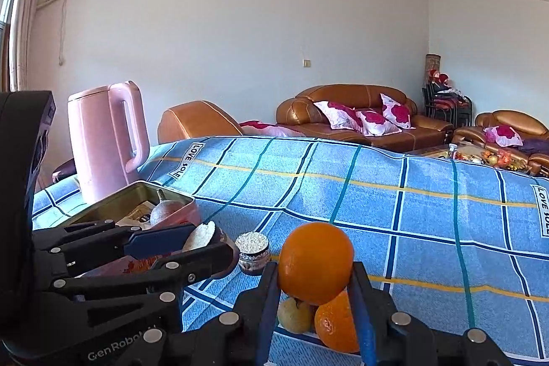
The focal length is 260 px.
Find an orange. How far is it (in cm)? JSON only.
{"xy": [317, 253], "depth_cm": 10.6}
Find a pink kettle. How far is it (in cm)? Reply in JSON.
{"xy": [102, 139], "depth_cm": 34.3}
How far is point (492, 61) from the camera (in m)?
2.772
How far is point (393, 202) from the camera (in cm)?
33.3
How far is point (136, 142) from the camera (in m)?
0.375
